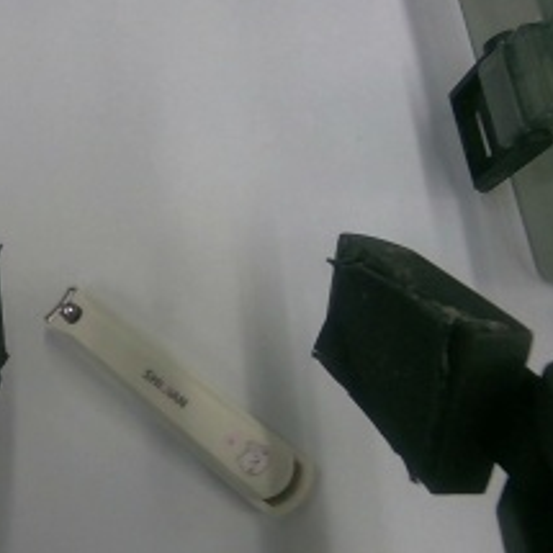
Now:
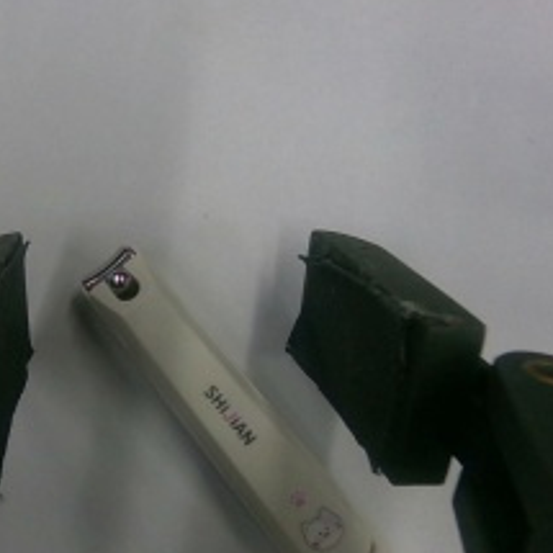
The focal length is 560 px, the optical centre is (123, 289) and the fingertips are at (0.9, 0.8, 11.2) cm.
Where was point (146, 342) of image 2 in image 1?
[93, 349]
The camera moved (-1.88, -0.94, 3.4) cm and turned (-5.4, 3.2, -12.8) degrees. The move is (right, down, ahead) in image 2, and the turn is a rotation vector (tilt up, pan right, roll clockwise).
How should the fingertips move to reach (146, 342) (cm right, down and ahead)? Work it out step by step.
Same point in image 1: (93, 349)
Lens distortion: small
Corrected for the turn = (93, 349) rotated by (5.4, -3.2, 12.8) degrees = (55, 285)
Disparity in x = 55 − 146 = -91 px
Pixels from centre = 55 − 123 = -68 px
Depth = (focal length × move right − pixels from centre × move ahead) ÷ disparity = (560 × (-1.88) − (-68) × 3.4) ÷ (-91) = (-1052.8 − (-231.2)) ÷ (-91) = -821.6 ÷ (-91) = 9.0 cm
Right of the camera = (x − centre x) × depth ÷ focal length = (146 − 123) × 9.0 ÷ 560 = 0.4 cm
Down from the camera = (y − centre y) × depth ÷ focal length = (342 − 289) × 9.0 ÷ 560 = 0.9 cm
Offset = (right, down, depth) − fingertips = (0.4, 0.9, 9.0) − (0.9, 0.8, 11.2) = (-0.5, 0.1, -2.2) cm
Would closing now pinch that exact spot? yes
